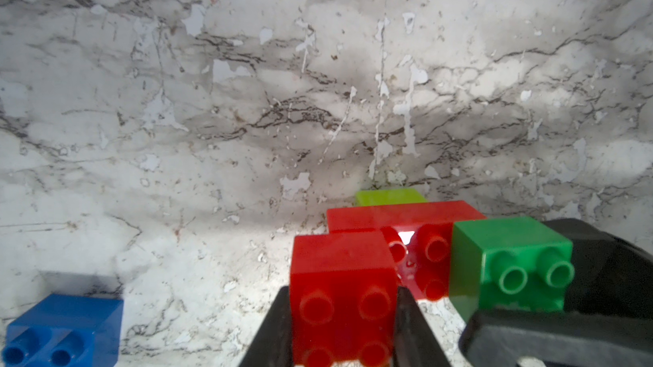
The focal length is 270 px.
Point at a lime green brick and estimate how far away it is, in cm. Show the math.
Position in the image: (402, 195)
Opposite edges: (356, 199), (421, 195)
Apparent size = √((421 - 356)² + (199 - 195)²) = 65 px
Physical size ≈ 3.1 cm
Depth = focal length · physical size / apparent size = 270 · 3.1 / 65 = 12.9 cm
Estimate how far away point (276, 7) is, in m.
0.12
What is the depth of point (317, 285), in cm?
7.4
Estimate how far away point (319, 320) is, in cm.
7.2
